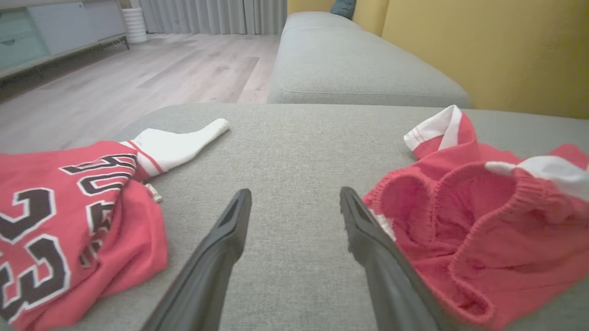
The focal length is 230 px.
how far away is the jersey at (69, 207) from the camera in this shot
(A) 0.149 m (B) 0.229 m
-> (A)
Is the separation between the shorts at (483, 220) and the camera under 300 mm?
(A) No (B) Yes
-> (B)
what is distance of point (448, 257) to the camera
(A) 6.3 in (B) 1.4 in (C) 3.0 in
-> (A)
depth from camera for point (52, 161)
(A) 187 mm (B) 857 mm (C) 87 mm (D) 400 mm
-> (A)
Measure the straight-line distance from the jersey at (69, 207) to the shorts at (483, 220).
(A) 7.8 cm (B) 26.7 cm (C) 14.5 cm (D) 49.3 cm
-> (B)
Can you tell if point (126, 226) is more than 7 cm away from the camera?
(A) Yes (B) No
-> (A)
